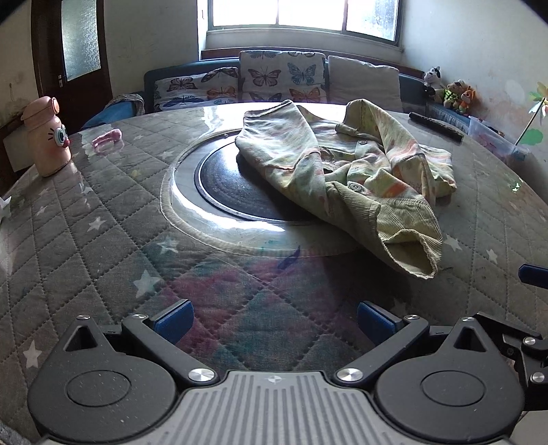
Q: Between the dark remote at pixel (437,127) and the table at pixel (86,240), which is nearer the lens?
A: Pretty sure it's the table.
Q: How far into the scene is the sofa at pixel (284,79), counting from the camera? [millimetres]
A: The depth is 1529 millimetres.
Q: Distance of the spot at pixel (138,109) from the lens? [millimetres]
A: That's 1370 millimetres.
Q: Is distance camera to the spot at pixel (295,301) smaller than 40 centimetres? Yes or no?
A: yes
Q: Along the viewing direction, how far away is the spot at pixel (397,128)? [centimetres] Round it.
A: 29 centimetres from the camera.
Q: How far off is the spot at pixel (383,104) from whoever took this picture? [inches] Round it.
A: The spot at pixel (383,104) sits about 64 inches away.
